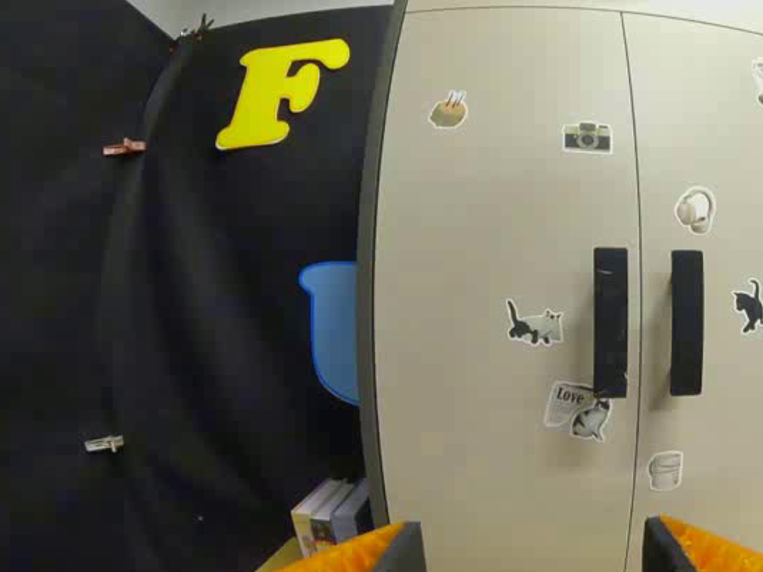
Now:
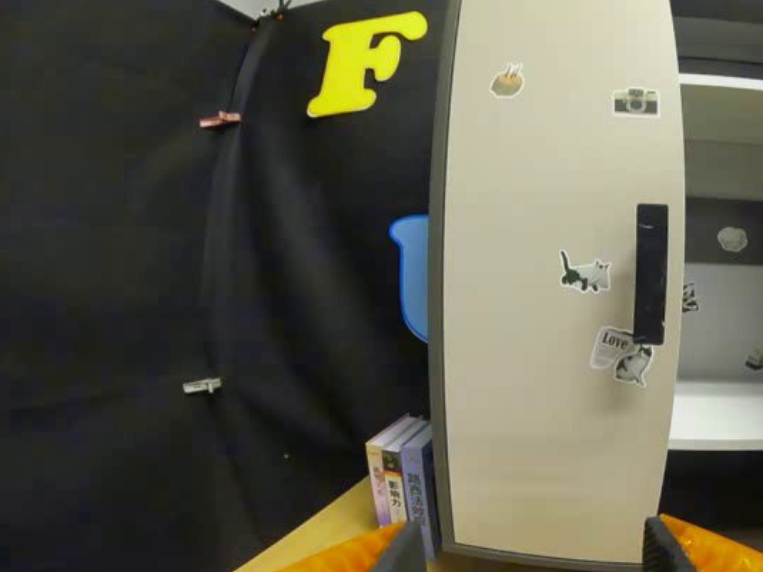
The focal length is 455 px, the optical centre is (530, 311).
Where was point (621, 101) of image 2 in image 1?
[571, 136]
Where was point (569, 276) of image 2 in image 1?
[518, 328]
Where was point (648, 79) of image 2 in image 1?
[600, 113]
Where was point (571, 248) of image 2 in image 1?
[518, 297]
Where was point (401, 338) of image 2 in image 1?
[315, 396]
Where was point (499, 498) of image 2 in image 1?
[451, 558]
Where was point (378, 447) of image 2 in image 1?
[305, 515]
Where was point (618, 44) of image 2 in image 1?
[570, 75]
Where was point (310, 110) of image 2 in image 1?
[218, 142]
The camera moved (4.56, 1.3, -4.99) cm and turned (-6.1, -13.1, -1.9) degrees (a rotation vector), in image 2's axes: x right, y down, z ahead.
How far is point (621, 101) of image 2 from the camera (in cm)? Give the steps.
Match in image 1: (571, 136)
Lens distortion: too large to triangulate
Depth by eye ≈ 42.9 cm
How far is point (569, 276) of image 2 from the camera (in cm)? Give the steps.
Match in image 1: (518, 328)
Lens distortion: small
Without the rotation = (518, 328) rotated by (6.1, 13.1, 1.9) degrees = (624, 280)
Disparity in x = 624 - 569 = 55 px
Pixels from centre = 624 - 530 = 94 px
Depth = (focal length * move right - pixels from centre * move ahead) / disparity = (455 * 4.56 - 94 * (-4.99)) / 55 = (2074.8 - (-469.06)) / 55 = 2543.86 / 55 = 46.3 cm
